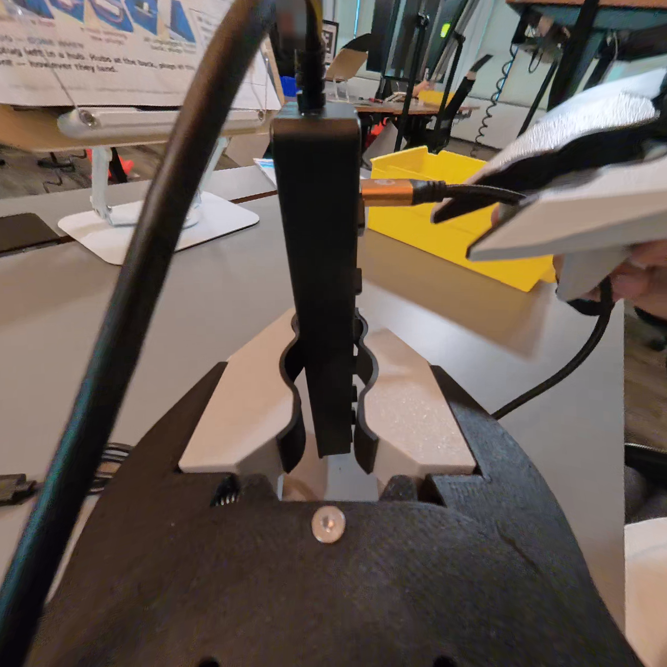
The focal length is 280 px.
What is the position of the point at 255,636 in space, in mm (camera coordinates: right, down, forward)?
(-11, 42, 39)

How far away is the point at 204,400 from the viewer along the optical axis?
80 mm

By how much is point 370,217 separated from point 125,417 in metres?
0.42

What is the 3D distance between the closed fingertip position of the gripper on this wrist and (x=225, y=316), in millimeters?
170

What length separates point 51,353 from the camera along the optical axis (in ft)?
0.74

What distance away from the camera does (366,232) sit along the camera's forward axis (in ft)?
1.55

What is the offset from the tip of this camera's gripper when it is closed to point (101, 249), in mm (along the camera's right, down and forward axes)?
(-278, -86, 182)

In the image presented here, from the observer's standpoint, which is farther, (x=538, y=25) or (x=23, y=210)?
(x=538, y=25)

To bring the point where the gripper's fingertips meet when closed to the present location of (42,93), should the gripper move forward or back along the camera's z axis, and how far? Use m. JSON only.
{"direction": "forward", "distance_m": 0.054}

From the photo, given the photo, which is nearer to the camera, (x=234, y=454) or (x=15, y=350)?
(x=234, y=454)

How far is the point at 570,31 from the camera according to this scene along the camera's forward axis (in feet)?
4.13

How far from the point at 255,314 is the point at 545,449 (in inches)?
11.03

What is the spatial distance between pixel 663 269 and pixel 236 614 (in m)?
0.23

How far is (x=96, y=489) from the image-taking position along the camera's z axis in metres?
0.16

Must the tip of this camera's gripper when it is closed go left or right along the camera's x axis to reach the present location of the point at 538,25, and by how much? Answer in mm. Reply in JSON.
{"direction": "right", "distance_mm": 939}

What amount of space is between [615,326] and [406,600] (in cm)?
47.0

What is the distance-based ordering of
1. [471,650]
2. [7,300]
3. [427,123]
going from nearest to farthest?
[471,650], [7,300], [427,123]

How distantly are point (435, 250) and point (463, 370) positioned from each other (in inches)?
9.16

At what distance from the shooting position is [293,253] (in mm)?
80

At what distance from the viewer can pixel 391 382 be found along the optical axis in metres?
0.09

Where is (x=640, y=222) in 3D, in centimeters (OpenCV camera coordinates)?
(9.6, -3.5, 8.8)

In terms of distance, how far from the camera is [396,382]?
86 mm

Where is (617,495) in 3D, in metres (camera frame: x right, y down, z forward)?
(0.201, 0.115, 0.198)

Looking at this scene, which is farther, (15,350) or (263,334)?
(15,350)

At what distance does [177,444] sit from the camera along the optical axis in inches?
2.67

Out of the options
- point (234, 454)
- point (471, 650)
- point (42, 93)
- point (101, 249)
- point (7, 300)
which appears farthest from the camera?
point (101, 249)

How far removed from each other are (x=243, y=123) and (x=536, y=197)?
0.36 m
